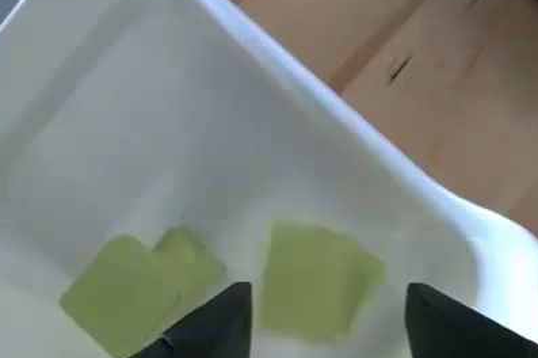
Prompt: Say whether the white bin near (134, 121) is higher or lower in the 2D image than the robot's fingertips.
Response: higher

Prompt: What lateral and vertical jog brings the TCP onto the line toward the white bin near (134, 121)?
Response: 82mm to the left and 34mm up

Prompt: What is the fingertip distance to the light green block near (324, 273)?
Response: 55mm

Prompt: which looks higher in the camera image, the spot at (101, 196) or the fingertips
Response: the spot at (101, 196)

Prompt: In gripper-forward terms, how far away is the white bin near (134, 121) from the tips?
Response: 101mm

